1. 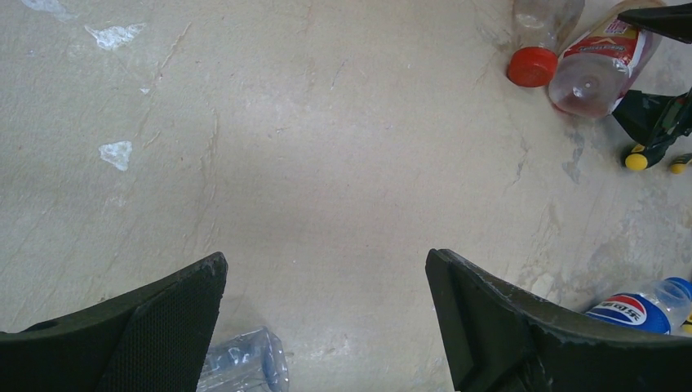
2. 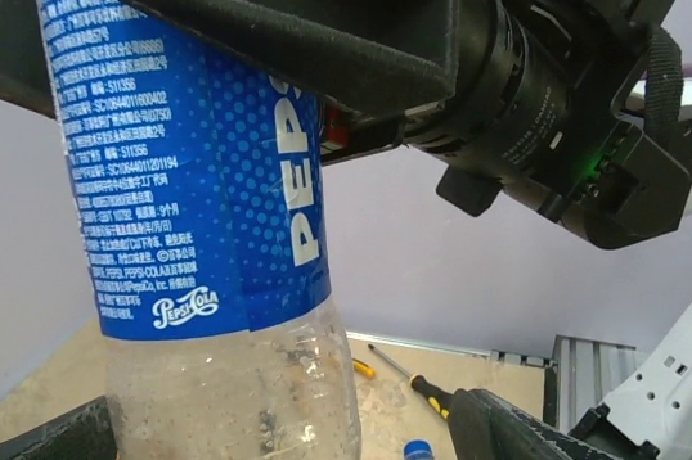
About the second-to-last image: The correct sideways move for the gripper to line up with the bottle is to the right.
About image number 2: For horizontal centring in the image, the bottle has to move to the right.
